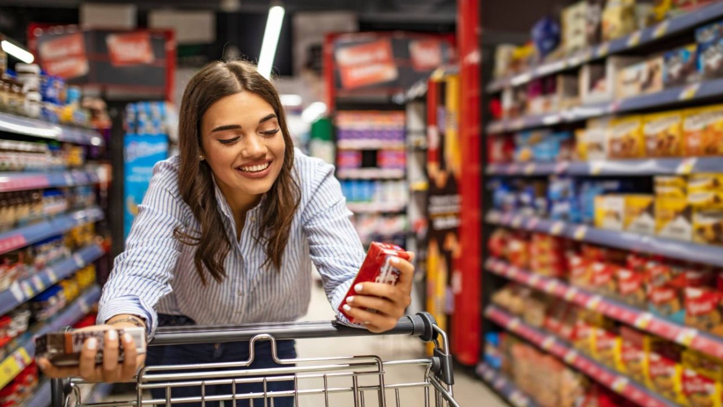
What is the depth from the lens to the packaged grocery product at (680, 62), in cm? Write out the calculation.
Edge pixels: (680, 47), (680, 85)
Physical span across the view ≈ 16.8 cm
Apparent span = 85 − 47 = 38 px
Focal length ≈ 610 px
Distance from the camera = focal length × physical span / apparent span = 610 × 16.8 / 38 = 269.7 cm
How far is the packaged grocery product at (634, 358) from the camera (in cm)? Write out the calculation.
Edge pixels: (623, 325), (646, 383)
Physical span across the view ≈ 30.6 cm
Apparent span = √((646 − 623)² + (383 − 325)²) = 62 px
Distance from the camera = focal length × physical span / apparent span = 610 × 30.6 / 62 = 301.1 cm
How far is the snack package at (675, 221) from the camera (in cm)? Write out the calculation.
Edge pixels: (673, 196), (673, 238)
Physical span across the view ≈ 18.5 cm
Apparent span = 238 − 196 = 42 px
Distance from the camera = focal length × physical span / apparent span = 610 × 18.5 / 42 = 268.7 cm
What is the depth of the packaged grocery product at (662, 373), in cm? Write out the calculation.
Edge pixels: (665, 339), (663, 395)
Physical span across the view ≈ 25.4 cm
Apparent span = √((665 − 663)² + (395 − 339)²) = 56 px
Distance from the camera = focal length × physical span / apparent span = 610 × 25.4 / 56 = 276.7 cm
